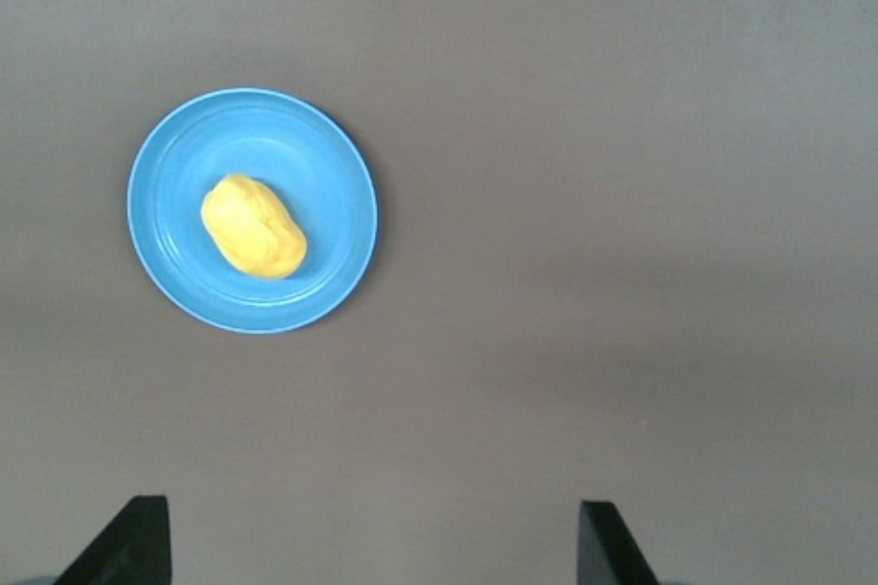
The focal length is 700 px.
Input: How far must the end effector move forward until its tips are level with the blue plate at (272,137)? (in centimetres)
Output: around 40.5 cm
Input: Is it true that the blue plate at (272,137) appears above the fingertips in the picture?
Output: yes
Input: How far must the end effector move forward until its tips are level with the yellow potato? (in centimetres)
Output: around 36.8 cm
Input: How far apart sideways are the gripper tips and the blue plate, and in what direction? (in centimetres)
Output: 10.8 cm to the left
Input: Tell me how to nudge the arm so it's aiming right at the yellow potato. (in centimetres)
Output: 11.9 cm to the left, then 4.7 cm up
